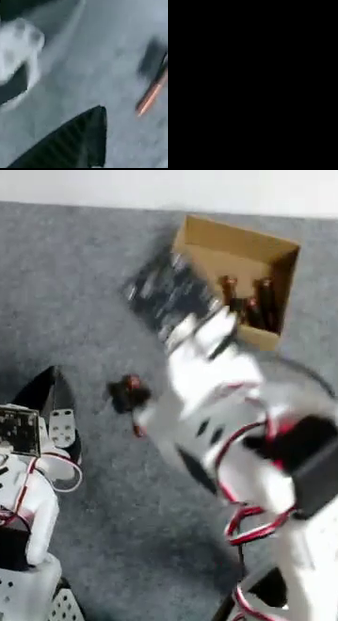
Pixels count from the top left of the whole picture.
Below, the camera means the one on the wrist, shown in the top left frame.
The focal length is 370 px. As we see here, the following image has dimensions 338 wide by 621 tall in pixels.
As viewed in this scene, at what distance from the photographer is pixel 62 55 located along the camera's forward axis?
35.8 centimetres

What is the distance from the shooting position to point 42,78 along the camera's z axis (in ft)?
1.16

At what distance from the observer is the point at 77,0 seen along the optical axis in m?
0.37

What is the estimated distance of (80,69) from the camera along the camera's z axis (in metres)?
0.35

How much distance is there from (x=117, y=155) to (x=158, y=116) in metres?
0.05

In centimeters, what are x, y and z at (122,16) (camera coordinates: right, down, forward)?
(3.8, -6.7, 36.6)

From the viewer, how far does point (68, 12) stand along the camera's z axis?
370mm

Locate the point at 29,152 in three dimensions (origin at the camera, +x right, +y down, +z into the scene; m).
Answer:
(-0.014, 0.018, 0.103)

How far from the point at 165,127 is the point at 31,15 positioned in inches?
6.58

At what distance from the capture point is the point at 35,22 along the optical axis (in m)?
0.37

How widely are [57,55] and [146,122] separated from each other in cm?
10.4

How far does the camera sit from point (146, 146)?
33.2 centimetres

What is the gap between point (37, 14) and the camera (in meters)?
0.37

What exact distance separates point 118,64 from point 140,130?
0.07 m
